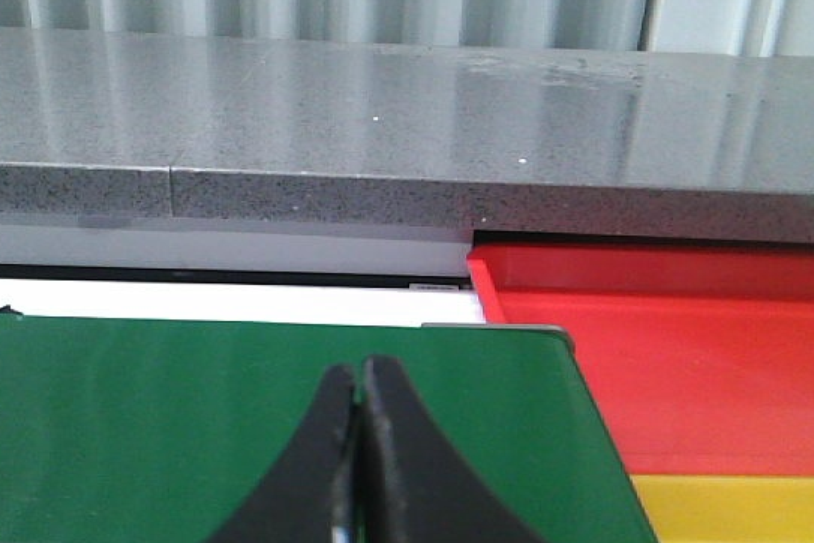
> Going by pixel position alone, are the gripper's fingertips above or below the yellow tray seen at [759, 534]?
Above.
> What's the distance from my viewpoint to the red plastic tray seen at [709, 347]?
Approx. 497 mm.
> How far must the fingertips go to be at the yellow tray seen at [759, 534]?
Approx. 309 mm.
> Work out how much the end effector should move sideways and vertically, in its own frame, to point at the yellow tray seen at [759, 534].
Right 180 mm / down 185 mm.
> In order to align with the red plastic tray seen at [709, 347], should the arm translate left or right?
Right.
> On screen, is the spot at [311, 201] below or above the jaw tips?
Above.
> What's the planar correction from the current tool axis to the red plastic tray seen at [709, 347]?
Right 230 mm / down 185 mm.
